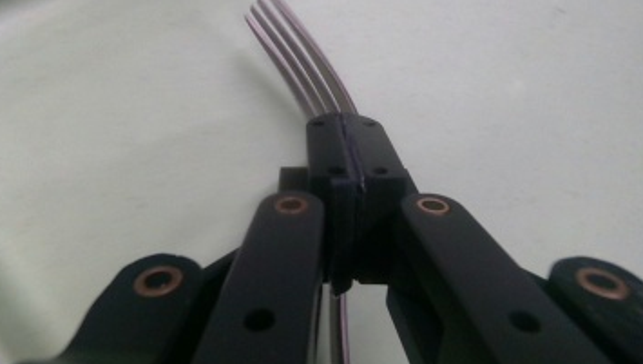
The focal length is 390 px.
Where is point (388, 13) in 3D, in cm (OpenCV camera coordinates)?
(2.3, -5.7, 13.4)

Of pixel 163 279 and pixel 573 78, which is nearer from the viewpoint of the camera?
pixel 163 279

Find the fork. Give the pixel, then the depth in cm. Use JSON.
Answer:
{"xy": [297, 44], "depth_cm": 12.5}

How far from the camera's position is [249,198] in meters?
0.117

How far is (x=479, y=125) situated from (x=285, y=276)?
0.346ft

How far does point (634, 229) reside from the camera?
0.153 meters

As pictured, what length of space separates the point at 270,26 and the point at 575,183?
0.406ft

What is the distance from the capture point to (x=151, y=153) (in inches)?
4.35

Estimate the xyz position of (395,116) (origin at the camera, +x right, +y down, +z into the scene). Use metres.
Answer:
(0.025, -0.022, 0.131)

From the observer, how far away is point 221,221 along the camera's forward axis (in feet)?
0.373

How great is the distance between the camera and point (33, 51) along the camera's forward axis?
0.346 feet

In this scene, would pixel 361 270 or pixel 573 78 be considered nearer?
pixel 361 270

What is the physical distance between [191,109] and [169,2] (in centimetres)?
3.3

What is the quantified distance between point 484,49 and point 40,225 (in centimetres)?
15.1

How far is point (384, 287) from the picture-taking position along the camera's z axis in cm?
12.4

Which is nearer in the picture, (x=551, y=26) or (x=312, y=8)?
(x=312, y=8)

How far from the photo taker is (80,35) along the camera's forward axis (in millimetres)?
109

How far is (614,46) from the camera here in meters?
0.159
